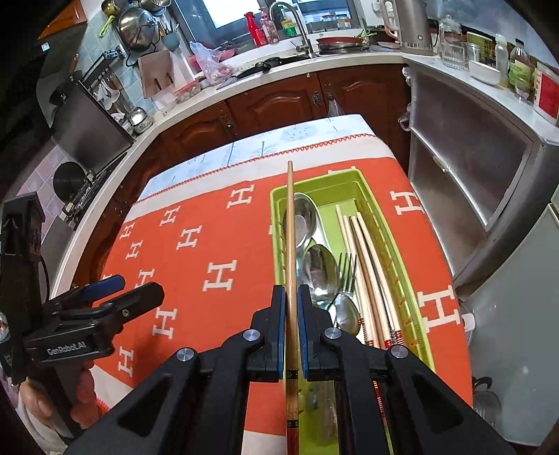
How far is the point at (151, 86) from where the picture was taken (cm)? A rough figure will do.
The point at (151, 86) is at a depth of 67 centimeters.
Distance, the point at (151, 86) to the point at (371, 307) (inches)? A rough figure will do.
A string stretched from the point at (151, 86) to the point at (371, 307) would measure 47 inches.
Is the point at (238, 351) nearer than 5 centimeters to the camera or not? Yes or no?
No
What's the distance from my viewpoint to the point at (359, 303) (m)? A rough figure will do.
From the lens, the point at (359, 303) is about 0.20 meters away.
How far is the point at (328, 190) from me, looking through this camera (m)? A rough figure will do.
From where the picture was taken, the point at (328, 190) is about 0.27 meters away.
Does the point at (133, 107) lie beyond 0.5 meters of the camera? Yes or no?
Yes
